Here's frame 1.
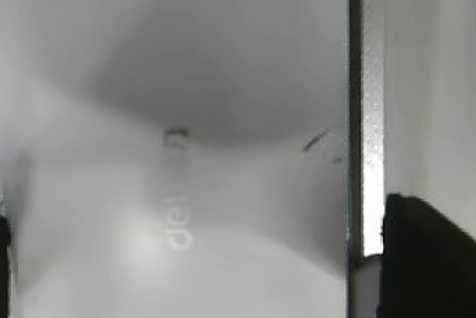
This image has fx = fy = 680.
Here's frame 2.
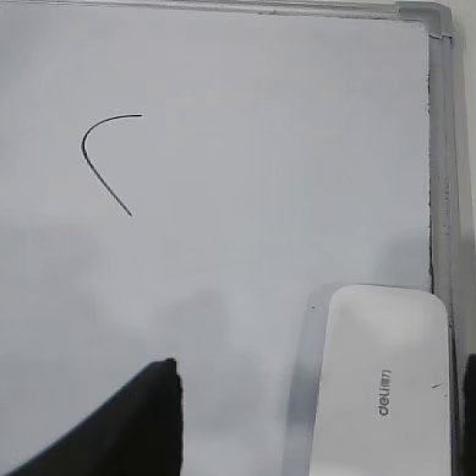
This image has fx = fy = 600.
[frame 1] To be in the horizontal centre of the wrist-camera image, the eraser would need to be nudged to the right.
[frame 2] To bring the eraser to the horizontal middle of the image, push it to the left.
